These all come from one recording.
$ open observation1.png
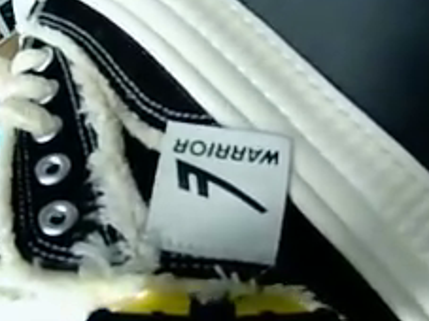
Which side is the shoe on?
Left
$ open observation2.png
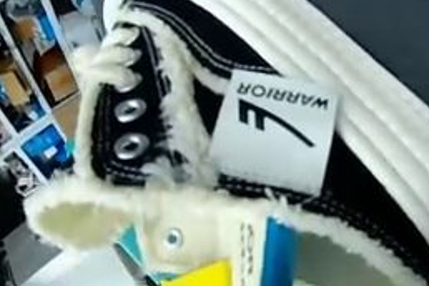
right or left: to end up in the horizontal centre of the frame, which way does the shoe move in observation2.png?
Left
